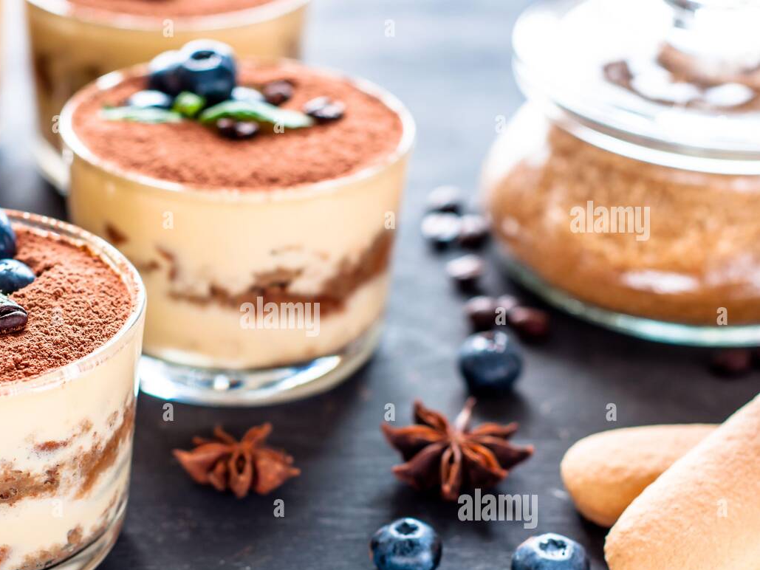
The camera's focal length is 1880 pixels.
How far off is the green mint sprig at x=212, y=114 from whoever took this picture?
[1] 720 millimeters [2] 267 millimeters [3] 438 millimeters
3

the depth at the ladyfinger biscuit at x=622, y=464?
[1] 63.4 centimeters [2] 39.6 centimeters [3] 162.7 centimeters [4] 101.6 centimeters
2

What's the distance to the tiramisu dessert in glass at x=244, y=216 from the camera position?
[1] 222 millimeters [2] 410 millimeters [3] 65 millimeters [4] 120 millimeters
2

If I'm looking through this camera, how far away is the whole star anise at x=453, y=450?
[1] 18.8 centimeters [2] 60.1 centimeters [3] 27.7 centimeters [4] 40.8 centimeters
4

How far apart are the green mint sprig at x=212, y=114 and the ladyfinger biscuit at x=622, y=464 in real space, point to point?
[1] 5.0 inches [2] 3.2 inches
1

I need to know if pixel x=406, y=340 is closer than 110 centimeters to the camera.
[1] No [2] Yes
2

